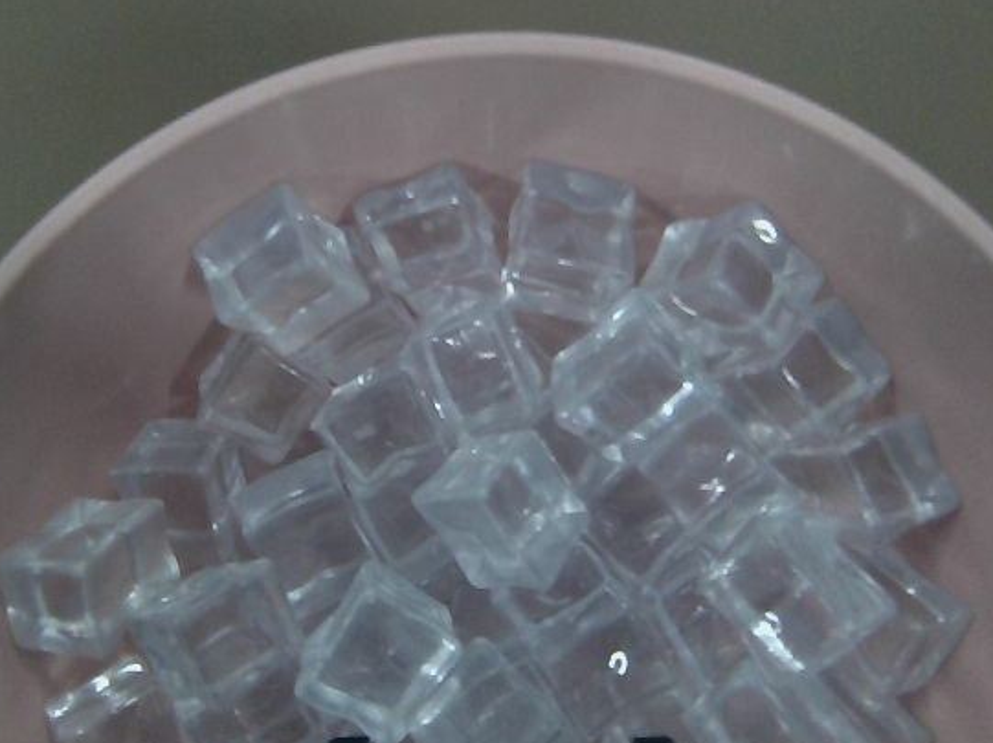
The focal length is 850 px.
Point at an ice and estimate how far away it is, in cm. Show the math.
Pixel: (70, 580)
Endpoints: (69, 503), (106, 655)
Span in pixels = sqrt((106 - 69)^2 + (655 - 503)^2) = 156 px
Actual span: about 2.9 cm
Distance from the camera = focal length * actual span / span in pixels = 850 * 2.9 / 156 = 15.8 cm
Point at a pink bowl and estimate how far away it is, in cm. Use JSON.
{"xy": [66, 347], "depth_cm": 14.5}
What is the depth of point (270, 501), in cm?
17.0
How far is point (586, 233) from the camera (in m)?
0.17
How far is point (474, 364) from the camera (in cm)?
17.0
